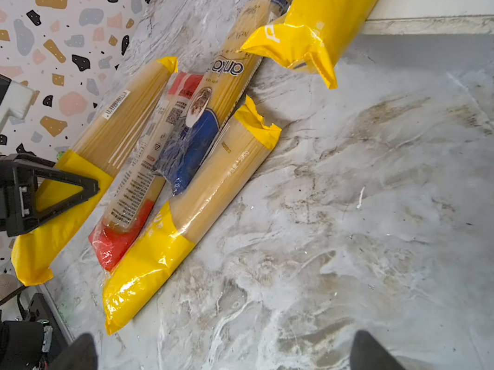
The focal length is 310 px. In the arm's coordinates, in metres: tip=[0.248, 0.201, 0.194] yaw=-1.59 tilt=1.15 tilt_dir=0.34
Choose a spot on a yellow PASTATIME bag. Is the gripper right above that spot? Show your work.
Yellow PASTATIME bag: at (157, 252)
Going straight down, the gripper lands at: (382, 362)
Gap right in the picture ≈ -0.209 m
Gap up in the picture ≈ 0.108 m
Picture right, in the arm's axes = (cos(yaw), sin(yaw)) = (cos(-1.59), sin(-1.59)) = (-0.019, -1.000)
Picture up, in the arm's axes = (-sin(yaw), cos(yaw)) = (1.000, -0.019)
Move = gap right · picture right + gap up · picture up = -0.209 · (-0.019, -1.000) + 0.108 · (1.000, -0.019) = (0.112, 0.207) m
Goal = tip + move = (0.248, 0.201) + (0.112, 0.207) = (0.360, 0.408) m
Distance to move = √(0.112² + 0.207²) = 0.235 m
Lined up (within 0.02 m)? 0.235 ≥ 0.02, so no
